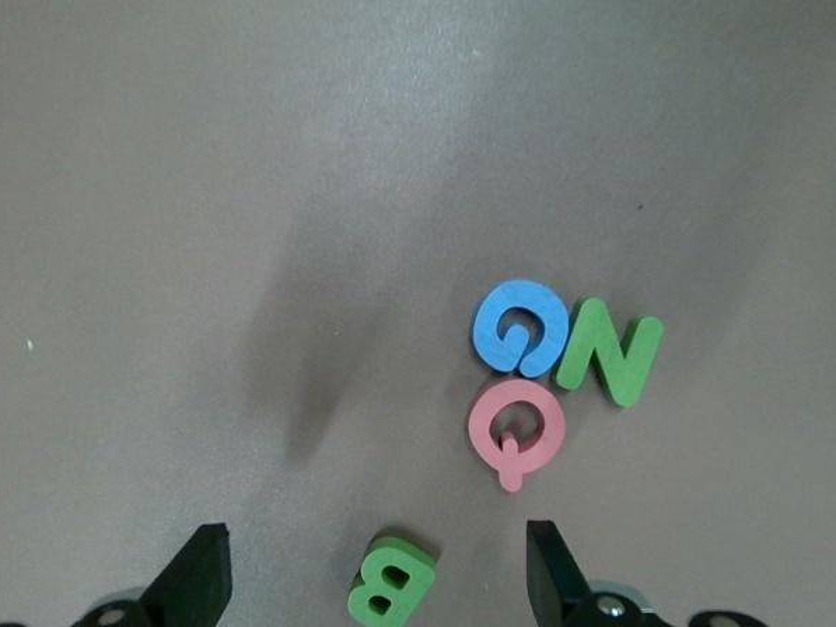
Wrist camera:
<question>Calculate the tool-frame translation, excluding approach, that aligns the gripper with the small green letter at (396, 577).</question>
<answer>right 0.005 m; down 0.028 m</answer>
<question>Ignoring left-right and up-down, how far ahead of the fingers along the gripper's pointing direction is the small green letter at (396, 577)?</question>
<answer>approximately 0.024 m</answer>
